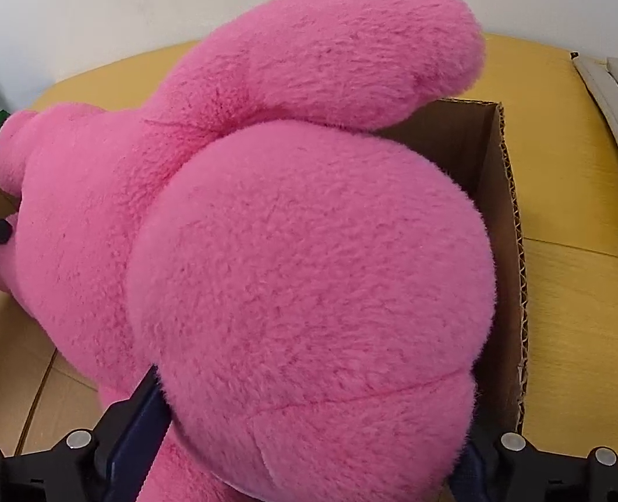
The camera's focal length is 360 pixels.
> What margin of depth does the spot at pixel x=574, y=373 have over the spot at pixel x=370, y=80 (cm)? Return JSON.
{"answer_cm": 6.7}
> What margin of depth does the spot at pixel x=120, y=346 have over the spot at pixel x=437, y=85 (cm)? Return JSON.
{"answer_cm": 2.7}
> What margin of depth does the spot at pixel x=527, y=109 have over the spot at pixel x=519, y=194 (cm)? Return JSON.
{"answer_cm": 5.7}
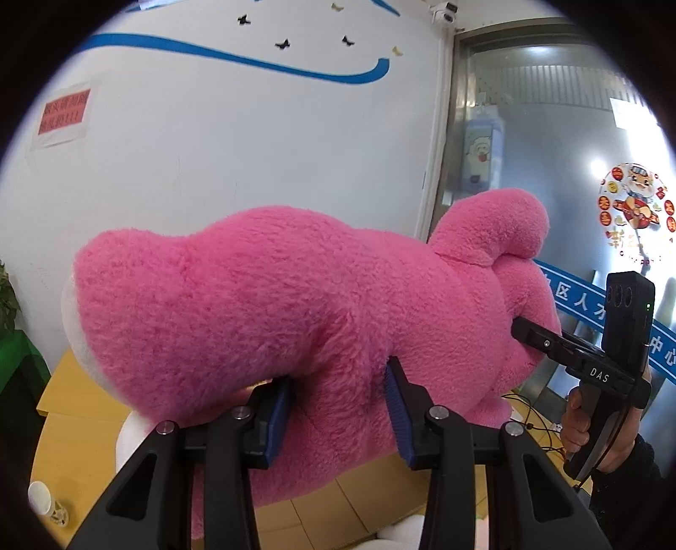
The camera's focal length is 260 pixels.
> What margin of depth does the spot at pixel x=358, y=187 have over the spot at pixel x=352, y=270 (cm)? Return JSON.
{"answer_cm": 73.7}
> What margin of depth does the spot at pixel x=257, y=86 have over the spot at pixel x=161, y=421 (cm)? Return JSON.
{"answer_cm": 48.6}
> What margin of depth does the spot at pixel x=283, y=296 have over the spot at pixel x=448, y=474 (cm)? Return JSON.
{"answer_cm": 3.3}
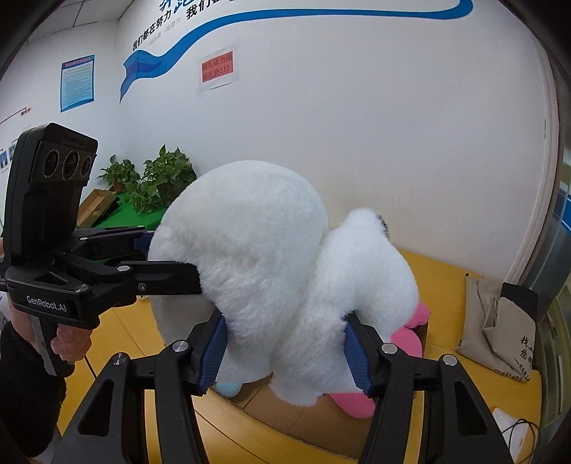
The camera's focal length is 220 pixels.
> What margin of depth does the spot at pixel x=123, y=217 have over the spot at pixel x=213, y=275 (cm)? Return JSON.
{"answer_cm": 100.1}
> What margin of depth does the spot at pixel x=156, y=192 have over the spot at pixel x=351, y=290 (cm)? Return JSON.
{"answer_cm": 100.3}
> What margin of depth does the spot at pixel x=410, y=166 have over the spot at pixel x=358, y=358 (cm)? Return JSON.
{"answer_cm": 50.6}
